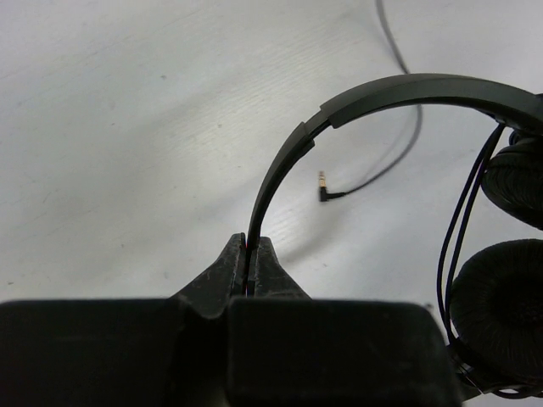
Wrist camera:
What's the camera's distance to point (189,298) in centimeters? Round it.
8
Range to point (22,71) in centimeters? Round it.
26
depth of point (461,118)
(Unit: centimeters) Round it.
33
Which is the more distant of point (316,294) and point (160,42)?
point (316,294)
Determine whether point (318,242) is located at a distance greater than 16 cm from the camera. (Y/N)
Y
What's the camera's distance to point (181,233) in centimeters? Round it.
29
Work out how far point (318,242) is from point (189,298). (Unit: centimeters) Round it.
25
